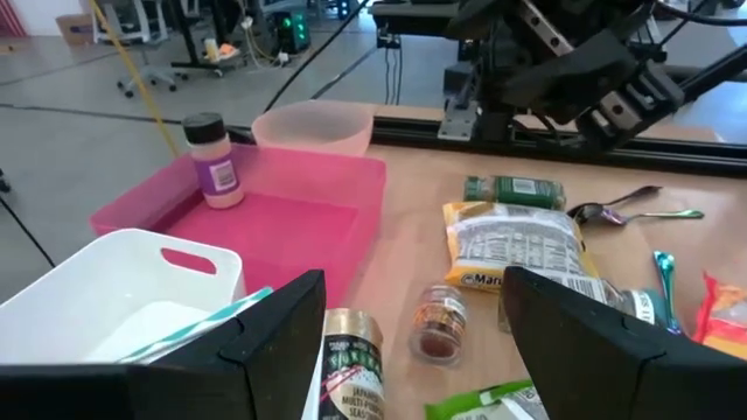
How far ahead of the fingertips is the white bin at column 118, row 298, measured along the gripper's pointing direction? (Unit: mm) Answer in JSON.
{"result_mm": 182}
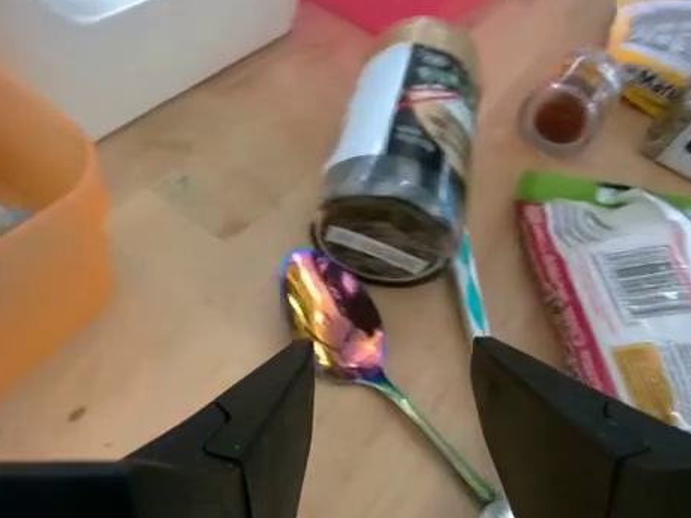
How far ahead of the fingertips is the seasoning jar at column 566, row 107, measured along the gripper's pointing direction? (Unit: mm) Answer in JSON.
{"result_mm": 167}
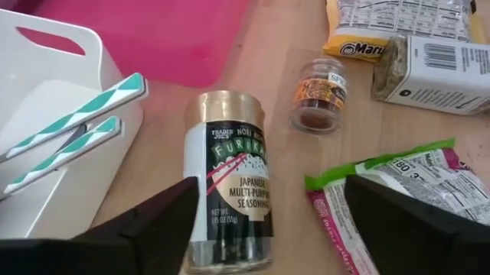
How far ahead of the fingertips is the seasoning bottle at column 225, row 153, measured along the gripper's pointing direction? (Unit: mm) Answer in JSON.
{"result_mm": 41}
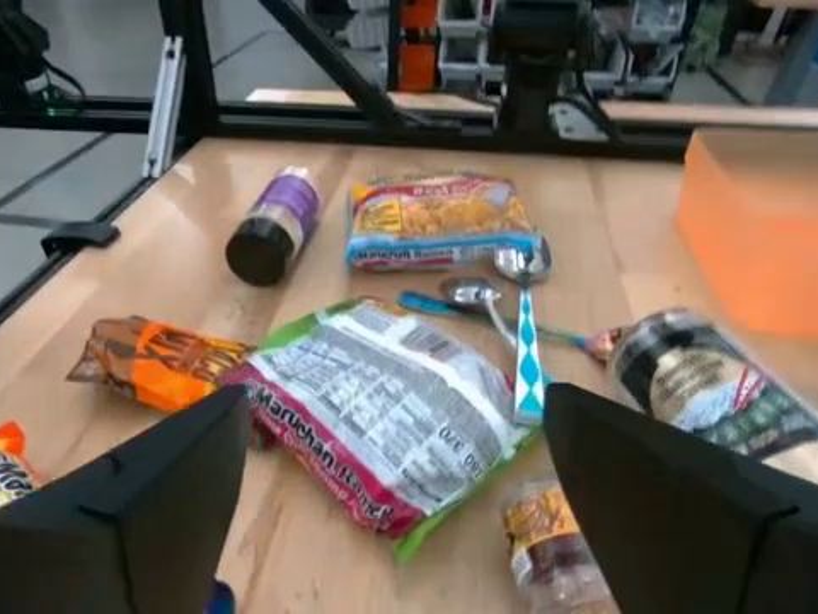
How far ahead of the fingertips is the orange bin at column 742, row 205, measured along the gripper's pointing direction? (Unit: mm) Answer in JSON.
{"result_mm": 251}
